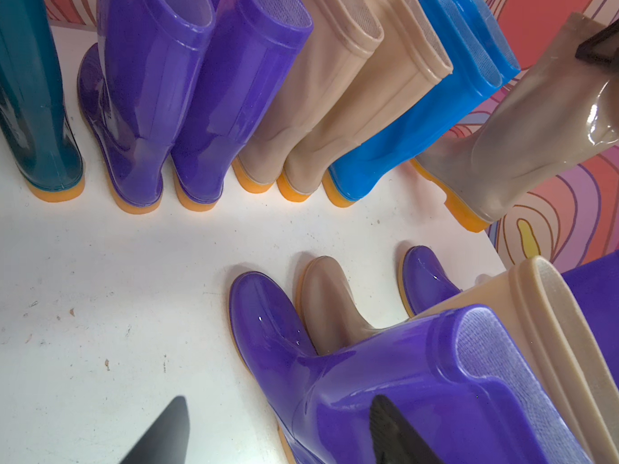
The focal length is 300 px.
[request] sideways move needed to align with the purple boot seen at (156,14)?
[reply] left 2.7 in
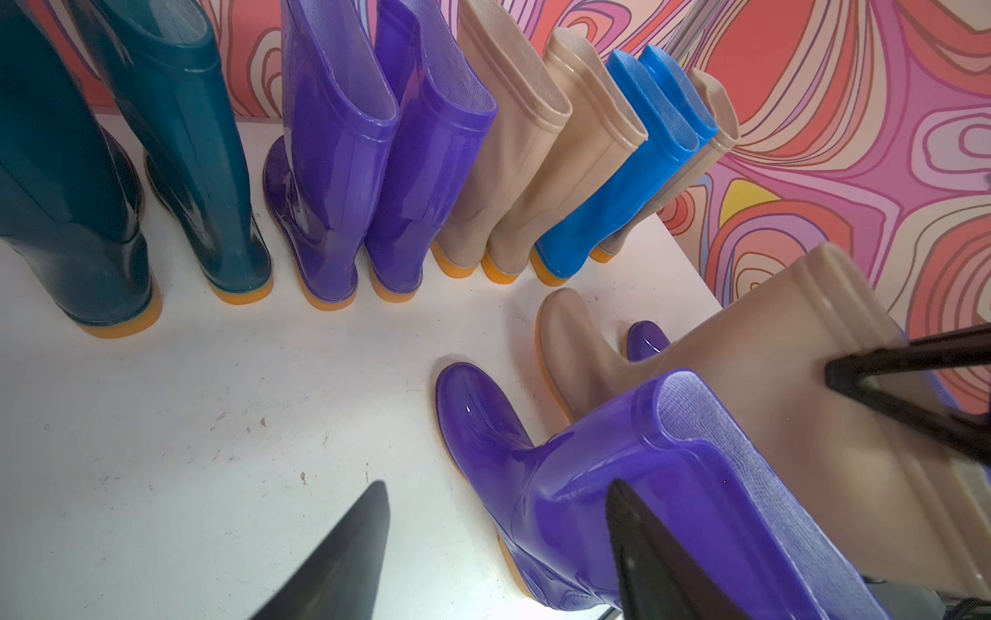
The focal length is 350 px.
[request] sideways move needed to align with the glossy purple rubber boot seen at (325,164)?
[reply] left 4.5 in
